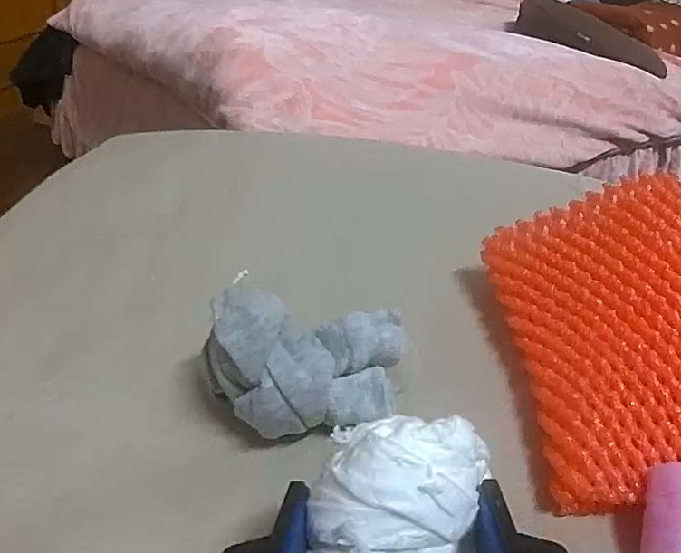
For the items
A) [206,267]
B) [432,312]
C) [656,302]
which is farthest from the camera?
[206,267]

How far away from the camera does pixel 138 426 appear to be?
194mm

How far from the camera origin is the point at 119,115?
99.7 cm

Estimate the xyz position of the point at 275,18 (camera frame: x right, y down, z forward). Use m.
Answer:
(-0.089, -0.340, 0.670)

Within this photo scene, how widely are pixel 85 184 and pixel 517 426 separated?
335 millimetres

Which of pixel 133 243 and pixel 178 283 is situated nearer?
pixel 178 283

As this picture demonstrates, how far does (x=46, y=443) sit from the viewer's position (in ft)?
0.604

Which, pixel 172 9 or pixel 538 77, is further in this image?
pixel 172 9

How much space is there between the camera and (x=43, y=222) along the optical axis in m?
0.329

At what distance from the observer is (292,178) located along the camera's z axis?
373 millimetres

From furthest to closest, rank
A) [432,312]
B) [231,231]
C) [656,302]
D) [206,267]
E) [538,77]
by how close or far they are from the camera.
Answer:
[538,77], [231,231], [206,267], [432,312], [656,302]

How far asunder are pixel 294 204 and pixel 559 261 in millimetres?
169

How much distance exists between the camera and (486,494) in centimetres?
10.3

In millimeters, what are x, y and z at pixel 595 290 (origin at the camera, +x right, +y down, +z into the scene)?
(106, 4, 216)

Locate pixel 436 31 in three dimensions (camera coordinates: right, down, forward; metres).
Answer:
(0.141, -0.388, 0.800)

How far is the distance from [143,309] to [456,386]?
0.148m

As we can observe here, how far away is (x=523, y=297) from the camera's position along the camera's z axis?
0.769 feet

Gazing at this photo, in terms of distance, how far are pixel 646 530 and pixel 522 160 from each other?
56.8 cm

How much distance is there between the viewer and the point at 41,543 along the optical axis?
14.9 cm

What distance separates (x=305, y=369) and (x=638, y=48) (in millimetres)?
1116

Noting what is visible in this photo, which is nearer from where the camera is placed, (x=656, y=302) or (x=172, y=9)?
(x=656, y=302)

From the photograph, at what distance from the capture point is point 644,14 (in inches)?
53.48
